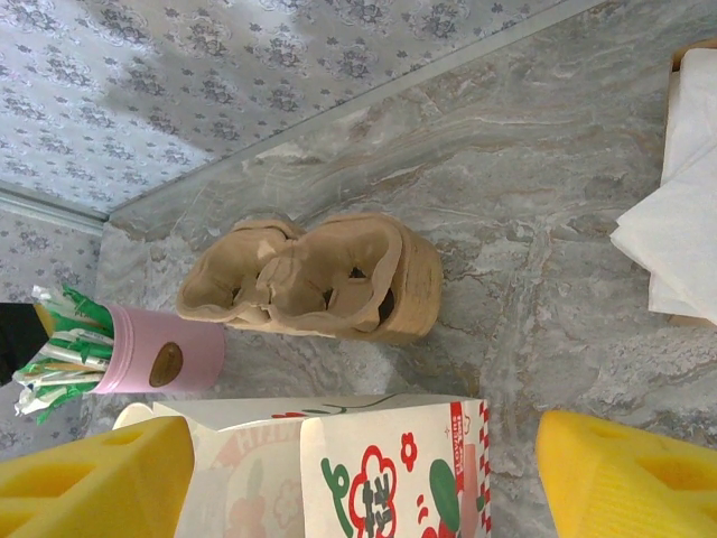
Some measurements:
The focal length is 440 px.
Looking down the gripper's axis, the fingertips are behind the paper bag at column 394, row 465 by 0.102 m.
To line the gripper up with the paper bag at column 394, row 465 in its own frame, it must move 0.129 m down.
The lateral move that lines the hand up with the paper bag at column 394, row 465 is 0.019 m right.
